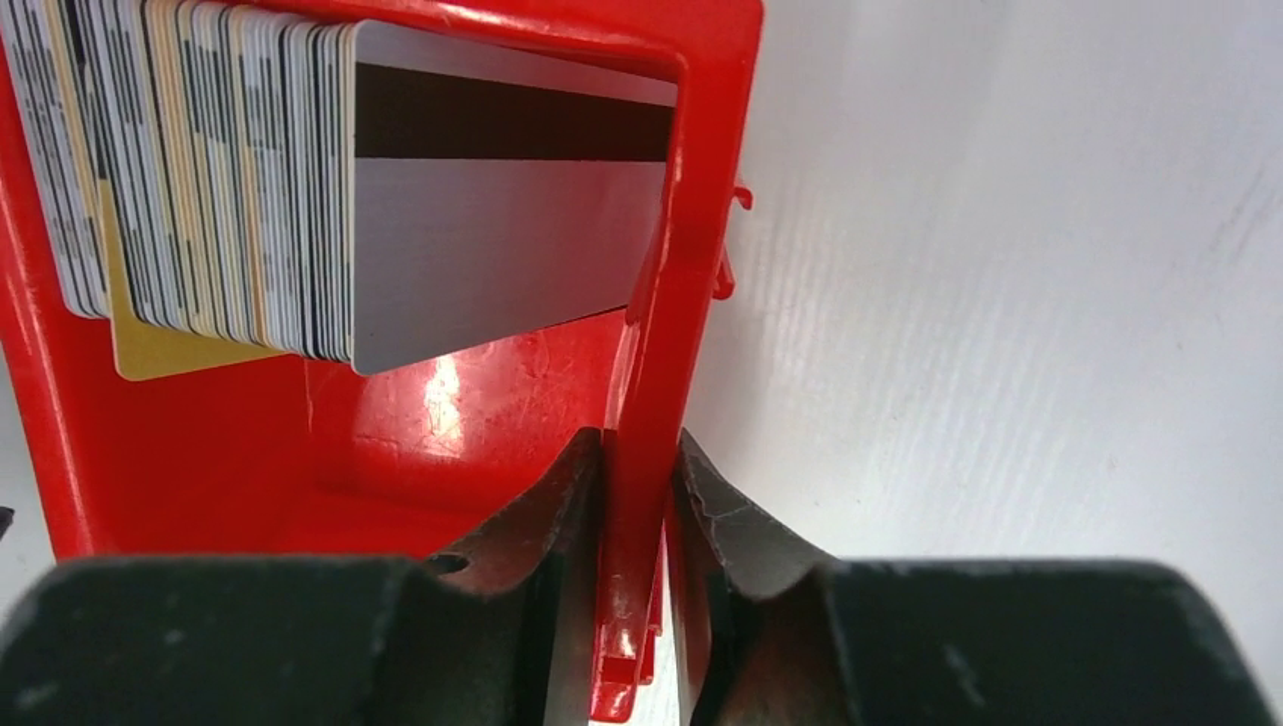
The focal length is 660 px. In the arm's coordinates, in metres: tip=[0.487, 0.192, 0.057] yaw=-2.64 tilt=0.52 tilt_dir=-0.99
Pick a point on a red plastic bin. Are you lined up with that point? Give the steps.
Red plastic bin: pixel (279, 454)
Spot straight below the gripper: (631, 438)
Error right in the picture: about -0.103 m
Error up in the picture: about -0.021 m
Picture right, in the arm's axes = (cos(yaw), sin(yaw)) = (cos(-2.64), sin(-2.64)) = (-0.877, -0.481)
Picture up, in the arm's axes = (-sin(yaw), cos(yaw)) = (0.481, -0.877)
Move = error right * picture right + error up * picture up = -0.103 * (-0.877, -0.481) + (-0.021) * (0.481, -0.877) = (0.080, 0.068) m
New position = tip + move = (0.487, 0.192) + (0.080, 0.068) = (0.567, 0.260) m
Length of the move = sqrt(0.080^2 + 0.068^2) = 0.105 m
Lined up (within 0.02 m)? 0.105 >= 0.02, so no
